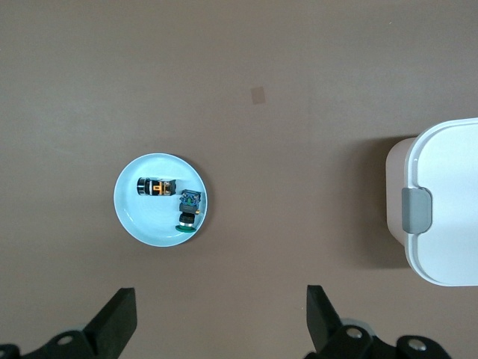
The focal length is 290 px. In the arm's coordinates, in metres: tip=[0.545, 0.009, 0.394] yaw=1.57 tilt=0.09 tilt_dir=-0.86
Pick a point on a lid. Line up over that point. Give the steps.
Lid: at (441, 196)
Where the gripper would land: (250, 184)
Gap right in the image ≈ 0.267 m
Gap up in the image ≈ 0.005 m (measured in the arm's xy plane; from this camera angle, the point appears below the landing spot)
Image right, in the arm's axes = (cos(yaw), sin(yaw)) = (cos(1.57), sin(1.57)) = (0.001, 1.000)
Image up, in the arm's axes = (-sin(yaw), cos(yaw)) = (-1.000, 0.001)
Move = gap right * image right + gap up * image up = 0.267 * (0.001, 1.000) + 0.005 * (-1.000, 0.001) = (-0.005, 0.267) m
Target = tip + move = (0.545, 0.009) + (-0.005, 0.267) = (0.540, 0.276) m
Length of the move = sqrt((-0.005)^2 + 0.267^2) = 0.267 m
Lined up to begin with (within 0.02 m)? 0.267 >= 0.02, so no
